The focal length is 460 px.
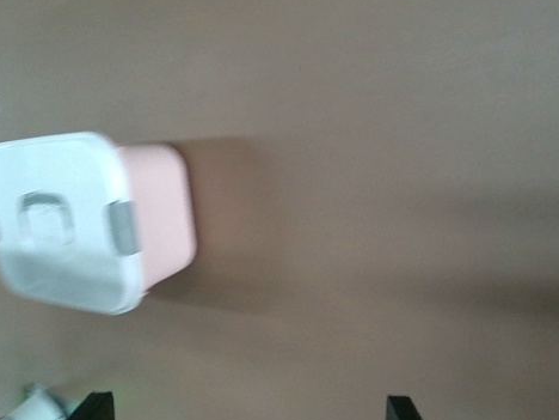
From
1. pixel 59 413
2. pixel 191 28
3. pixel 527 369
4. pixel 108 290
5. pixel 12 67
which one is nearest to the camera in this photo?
pixel 527 369

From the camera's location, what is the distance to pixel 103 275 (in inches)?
23.72

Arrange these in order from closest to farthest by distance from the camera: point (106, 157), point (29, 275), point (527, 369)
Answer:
point (527, 369) < point (106, 157) < point (29, 275)

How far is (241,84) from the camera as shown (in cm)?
61.7

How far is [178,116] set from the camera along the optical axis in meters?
0.685

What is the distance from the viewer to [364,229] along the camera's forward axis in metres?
0.560

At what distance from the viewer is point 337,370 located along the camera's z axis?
61.7 centimetres

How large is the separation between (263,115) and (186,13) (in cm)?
18.1

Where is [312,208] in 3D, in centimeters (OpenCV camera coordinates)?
(4.2, -0.1, 59.4)

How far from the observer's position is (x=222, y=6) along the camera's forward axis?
0.611 metres

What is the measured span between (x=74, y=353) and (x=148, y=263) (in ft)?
1.651

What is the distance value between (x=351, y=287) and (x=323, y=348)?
10.4cm

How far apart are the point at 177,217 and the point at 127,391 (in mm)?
440

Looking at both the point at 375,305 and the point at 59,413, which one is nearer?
the point at 375,305

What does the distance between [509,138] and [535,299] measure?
169 millimetres

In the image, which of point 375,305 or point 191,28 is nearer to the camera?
point 375,305

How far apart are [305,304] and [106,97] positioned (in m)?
0.461

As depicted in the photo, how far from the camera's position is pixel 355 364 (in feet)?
1.970

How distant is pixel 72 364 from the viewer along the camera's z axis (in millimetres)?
977

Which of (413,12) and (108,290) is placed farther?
(108,290)

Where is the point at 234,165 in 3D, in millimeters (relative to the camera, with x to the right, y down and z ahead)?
(-62, -61, 648)

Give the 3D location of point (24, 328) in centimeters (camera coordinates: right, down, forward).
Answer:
(-59.2, 27.5, 105.8)

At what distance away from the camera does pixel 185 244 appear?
68.2 cm
